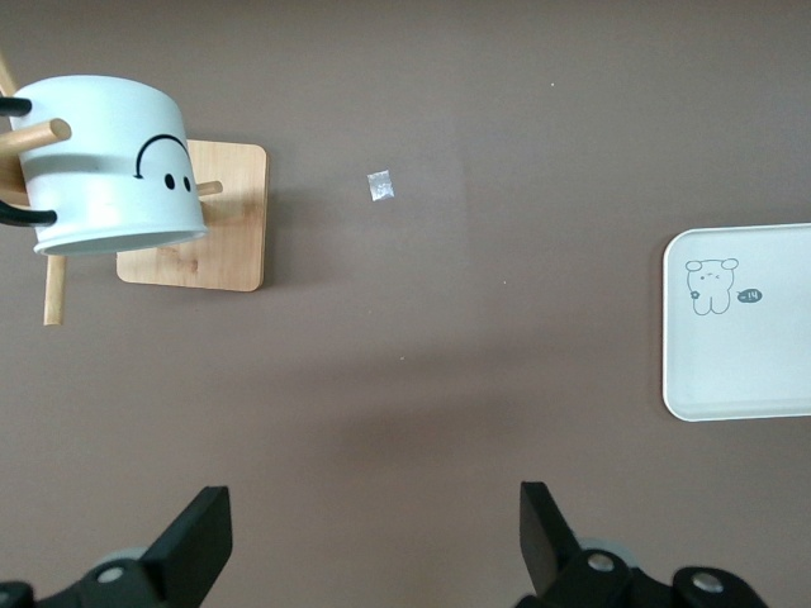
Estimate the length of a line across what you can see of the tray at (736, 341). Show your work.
Actual size ≈ 21.9 cm
Edges: (736, 228), (736, 418)
Size in the image = 418 - 228 = 190 px
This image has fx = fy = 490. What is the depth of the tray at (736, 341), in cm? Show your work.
Depth = focal length * actual size / size in the image = 490 * 21.9 / 190 = 56.5 cm
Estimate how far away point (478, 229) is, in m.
0.550
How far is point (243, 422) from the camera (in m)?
0.573
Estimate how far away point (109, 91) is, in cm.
26.4
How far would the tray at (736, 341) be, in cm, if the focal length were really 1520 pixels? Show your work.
Depth = focal length * actual size / size in the image = 1520 * 21.9 / 190 = 175.2 cm
